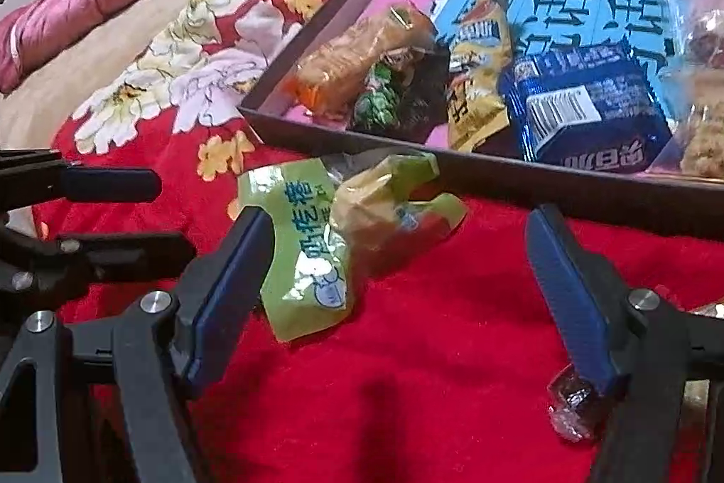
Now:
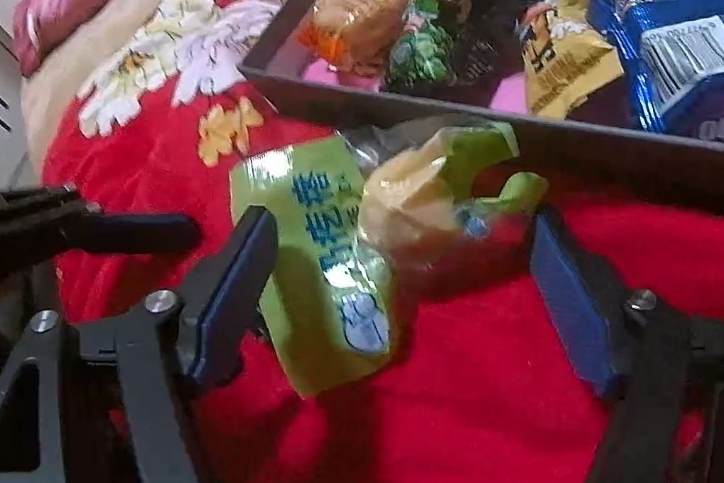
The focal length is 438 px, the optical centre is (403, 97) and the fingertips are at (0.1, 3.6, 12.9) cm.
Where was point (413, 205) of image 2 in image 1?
[368, 203]
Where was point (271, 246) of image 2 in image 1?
[267, 235]
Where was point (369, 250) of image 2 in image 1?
[336, 236]
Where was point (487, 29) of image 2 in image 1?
[424, 91]
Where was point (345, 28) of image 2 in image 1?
[322, 84]
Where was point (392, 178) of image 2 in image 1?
[354, 187]
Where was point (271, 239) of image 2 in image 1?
[267, 230]
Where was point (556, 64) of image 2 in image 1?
[468, 117]
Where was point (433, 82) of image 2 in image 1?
[384, 126]
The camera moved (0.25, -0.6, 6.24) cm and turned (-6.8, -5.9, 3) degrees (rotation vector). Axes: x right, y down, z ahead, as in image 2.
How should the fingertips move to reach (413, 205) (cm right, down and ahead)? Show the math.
Same point in image 1: (368, 203)
Lens distortion: small
Without the rotation = (368, 203) rotated by (6.8, 5.9, -3) degrees = (418, 150)
Shift in y = 150 - 205 = -55 px
Pixels from centre = 150 - 97 = 53 px
Depth = (focal length * move down - pixels from centre * move ahead) / shift = (438 * (-0.6) - 53 * 6.24) / (-55) = (-262.8 - 330.72) / (-55) = -593.52 / (-55) = 10.8 cm
Right of the camera = (x - centre x) * depth / focal length = (413 - 403) * 10.8 / 438 = 0.2 cm
Down from the camera = (y - centre y) * depth / focal length = (205 - 97) * 10.8 / 438 = 2.7 cm
Offset = (right, down, depth) - fingertips = (0.2, 2.7, 10.8) - (0.1, 3.6, 12.9) = (0.1, -0.9, -2.1) cm
If I closed now, would that point be between the fingertips? maybe
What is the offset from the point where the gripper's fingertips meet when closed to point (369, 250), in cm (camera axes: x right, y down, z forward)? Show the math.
Same point in image 1: (336, 236)
Lens distortion: small
Without the rotation = (336, 236) rotated by (6.8, 5.9, -3) degrees = (389, 182)
Shift in y = 182 - 250 = -68 px
Pixels from centre = 182 - 97 = 85 px
Depth = (focal length * move down - pixels from centre * move ahead) / shift = (438 * (-0.6) - 85 * 6.24) / (-68) = (-262.8 - 530.4) / (-68) = -793.2 / (-68) = 11.7 cm
Right of the camera ≈ -0.9 cm
Down from the camera ≈ 4.3 cm
Offset = (right, down, depth) - fingertips = (-0.9, 4.3, 11.7) - (0.1, 3.6, 12.9) = (-1.0, 0.7, -1.2) cm
If I closed now, would that point be between the fingertips? yes
